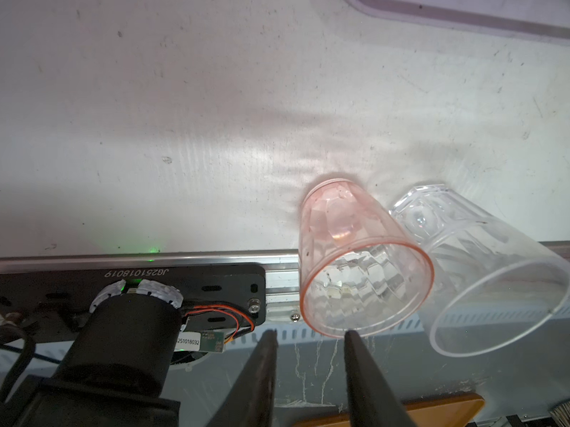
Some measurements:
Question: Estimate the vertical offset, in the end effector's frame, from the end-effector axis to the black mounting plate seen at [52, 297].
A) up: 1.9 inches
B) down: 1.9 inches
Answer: B) down: 1.9 inches

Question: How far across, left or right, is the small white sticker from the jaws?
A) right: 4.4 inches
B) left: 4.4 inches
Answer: B) left: 4.4 inches

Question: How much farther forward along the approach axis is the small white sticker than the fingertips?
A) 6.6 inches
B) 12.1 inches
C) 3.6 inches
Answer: C) 3.6 inches

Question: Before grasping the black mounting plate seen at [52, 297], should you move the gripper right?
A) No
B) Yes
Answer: A) No

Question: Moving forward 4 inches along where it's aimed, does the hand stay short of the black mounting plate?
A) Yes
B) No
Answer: B) No

